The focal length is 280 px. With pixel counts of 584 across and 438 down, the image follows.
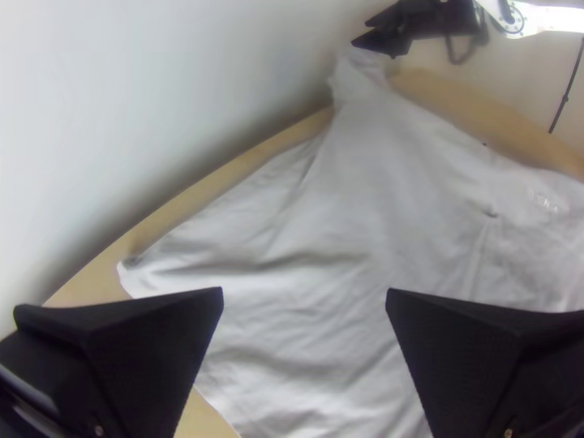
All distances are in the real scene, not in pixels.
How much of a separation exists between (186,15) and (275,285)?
487 millimetres

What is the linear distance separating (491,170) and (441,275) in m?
0.220

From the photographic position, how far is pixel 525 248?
27.9 cm

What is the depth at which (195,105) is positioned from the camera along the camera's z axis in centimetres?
52.4

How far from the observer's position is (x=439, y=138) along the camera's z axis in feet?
1.422

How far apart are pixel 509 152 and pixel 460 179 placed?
0.615ft

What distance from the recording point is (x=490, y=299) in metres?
0.238

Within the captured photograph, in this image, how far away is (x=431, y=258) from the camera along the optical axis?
0.286 metres

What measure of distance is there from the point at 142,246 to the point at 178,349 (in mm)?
300

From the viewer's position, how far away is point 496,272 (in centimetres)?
25.7

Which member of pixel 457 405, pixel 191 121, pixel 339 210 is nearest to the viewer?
pixel 457 405

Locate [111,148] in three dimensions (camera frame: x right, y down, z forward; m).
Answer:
(-0.344, -0.136, 0.441)

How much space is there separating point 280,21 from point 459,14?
414mm

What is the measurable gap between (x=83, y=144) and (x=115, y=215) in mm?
180

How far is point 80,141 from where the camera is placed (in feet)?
1.262

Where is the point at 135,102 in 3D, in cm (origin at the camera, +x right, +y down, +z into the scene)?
(-29.0, -21.6, 42.8)

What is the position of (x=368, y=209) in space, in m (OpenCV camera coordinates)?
(0.095, -0.012, 0.340)

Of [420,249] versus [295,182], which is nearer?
[420,249]

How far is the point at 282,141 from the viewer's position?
44.3 cm

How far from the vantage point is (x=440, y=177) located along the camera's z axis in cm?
37.1

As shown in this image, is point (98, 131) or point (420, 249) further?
point (98, 131)

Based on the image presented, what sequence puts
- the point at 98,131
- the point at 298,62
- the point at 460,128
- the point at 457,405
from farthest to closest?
1. the point at 298,62
2. the point at 460,128
3. the point at 98,131
4. the point at 457,405
